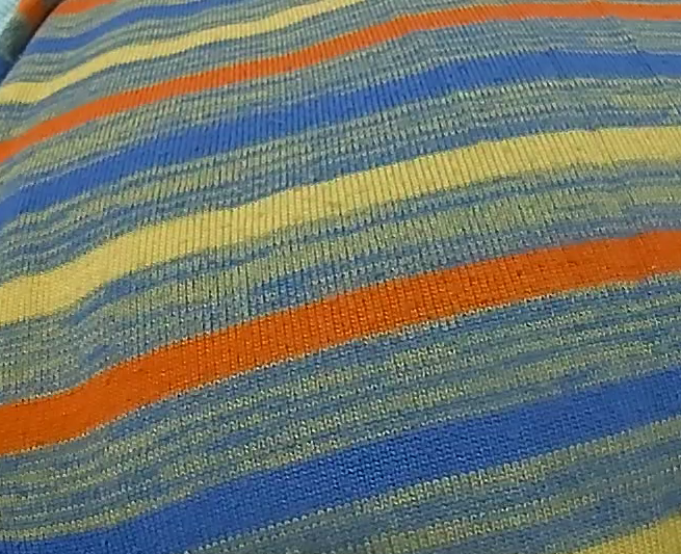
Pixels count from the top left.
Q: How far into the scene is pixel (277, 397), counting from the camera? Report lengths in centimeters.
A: about 9.9 centimetres
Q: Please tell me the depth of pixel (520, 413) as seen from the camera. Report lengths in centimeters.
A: about 9.2 centimetres
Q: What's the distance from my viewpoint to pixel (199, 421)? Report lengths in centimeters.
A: about 9.8 centimetres
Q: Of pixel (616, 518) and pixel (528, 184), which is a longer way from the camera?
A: pixel (528, 184)
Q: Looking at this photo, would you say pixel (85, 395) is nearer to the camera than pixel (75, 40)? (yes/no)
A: yes
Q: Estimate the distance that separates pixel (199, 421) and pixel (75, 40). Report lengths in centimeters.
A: about 15.7 centimetres
